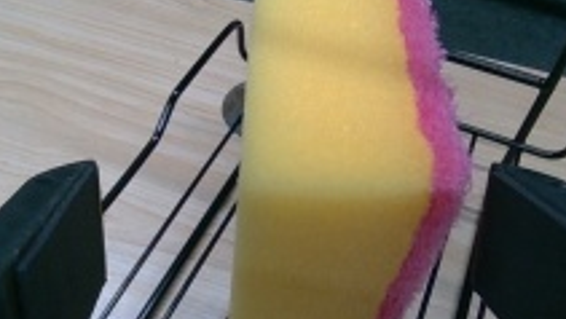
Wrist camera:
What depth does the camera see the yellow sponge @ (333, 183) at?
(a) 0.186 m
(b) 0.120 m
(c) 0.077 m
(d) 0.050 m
c
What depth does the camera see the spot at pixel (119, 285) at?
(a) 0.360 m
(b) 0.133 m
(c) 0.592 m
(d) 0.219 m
d
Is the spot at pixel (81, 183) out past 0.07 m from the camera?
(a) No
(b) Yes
b
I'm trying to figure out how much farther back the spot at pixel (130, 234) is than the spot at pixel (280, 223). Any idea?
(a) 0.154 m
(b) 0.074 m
a
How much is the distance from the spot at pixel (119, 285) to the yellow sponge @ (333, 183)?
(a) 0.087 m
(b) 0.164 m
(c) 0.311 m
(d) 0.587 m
b
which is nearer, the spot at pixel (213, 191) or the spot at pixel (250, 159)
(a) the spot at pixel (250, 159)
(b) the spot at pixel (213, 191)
a
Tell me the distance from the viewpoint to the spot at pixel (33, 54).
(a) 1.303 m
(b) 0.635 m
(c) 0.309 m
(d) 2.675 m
c
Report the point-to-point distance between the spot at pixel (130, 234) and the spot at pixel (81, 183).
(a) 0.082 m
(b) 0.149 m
b
